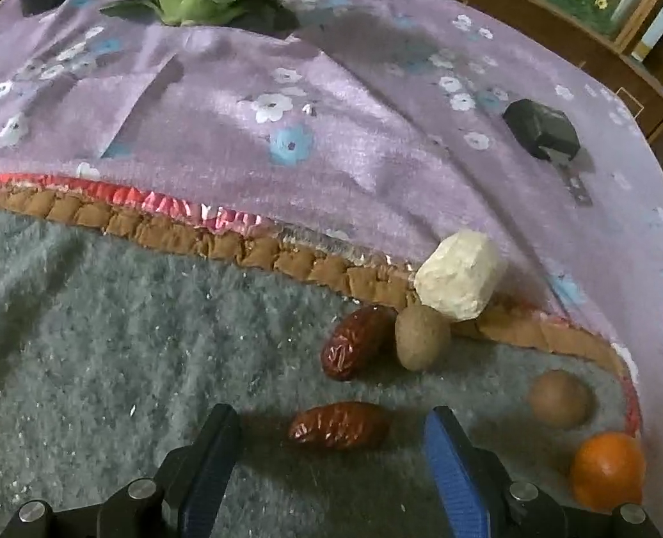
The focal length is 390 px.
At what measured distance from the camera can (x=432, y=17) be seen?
0.369 m

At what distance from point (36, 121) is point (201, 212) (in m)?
0.145

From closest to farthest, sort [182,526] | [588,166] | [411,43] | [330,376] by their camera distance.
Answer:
[182,526] < [330,376] < [588,166] < [411,43]

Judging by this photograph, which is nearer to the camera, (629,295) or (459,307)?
(459,307)

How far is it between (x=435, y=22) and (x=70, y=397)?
1.476 ft

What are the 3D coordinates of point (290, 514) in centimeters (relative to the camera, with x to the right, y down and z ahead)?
(-1.3, 7.7, 10.7)

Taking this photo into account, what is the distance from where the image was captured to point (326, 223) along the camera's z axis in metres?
0.165

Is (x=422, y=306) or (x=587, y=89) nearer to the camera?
(x=422, y=306)

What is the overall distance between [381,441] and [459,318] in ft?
0.175

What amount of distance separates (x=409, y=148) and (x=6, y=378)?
201 millimetres

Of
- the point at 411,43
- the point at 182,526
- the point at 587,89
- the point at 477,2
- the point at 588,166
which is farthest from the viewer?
the point at 477,2

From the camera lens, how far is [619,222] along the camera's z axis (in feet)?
0.792

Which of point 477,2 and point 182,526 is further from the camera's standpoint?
point 477,2

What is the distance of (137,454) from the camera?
0.346 feet

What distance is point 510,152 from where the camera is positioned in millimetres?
245

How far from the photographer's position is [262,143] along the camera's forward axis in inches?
7.52

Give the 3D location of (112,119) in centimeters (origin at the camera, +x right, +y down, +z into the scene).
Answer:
(-12.0, -8.7, 18.5)

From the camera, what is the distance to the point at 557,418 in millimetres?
129

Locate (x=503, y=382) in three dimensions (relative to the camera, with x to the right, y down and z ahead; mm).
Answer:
(70, 45, 145)

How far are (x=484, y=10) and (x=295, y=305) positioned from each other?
1205 millimetres

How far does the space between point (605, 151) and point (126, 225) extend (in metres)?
0.388

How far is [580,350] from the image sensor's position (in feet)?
0.498

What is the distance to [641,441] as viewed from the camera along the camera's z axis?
147 mm
